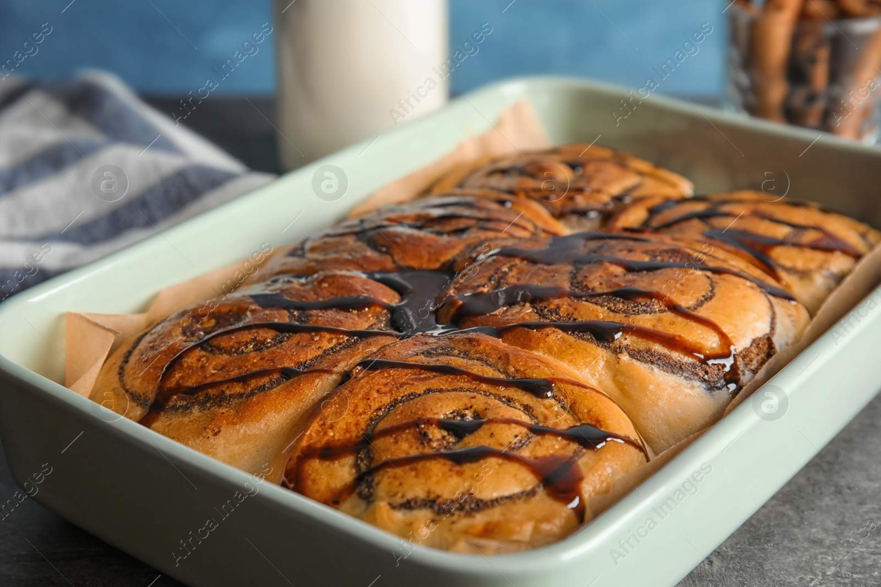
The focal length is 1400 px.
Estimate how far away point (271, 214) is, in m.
0.46
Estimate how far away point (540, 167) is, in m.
0.49
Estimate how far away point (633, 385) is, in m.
0.37
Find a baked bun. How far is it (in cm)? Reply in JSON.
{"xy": [636, 319], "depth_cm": 38.4}
